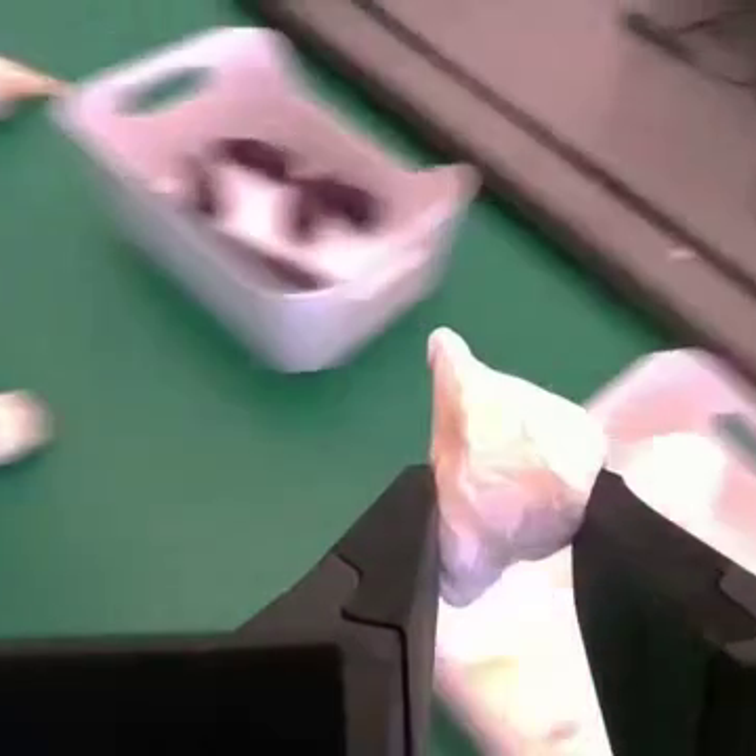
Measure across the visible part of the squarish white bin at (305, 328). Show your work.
Real span: about 14.7 cm
Edge pixels: (175, 277), (322, 105)
Span in the image = sqrt((322 - 175)^2 + (277 - 105)^2) = 226 px
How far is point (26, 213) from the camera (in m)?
0.42
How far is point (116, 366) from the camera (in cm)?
37.1
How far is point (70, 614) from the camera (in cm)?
30.1
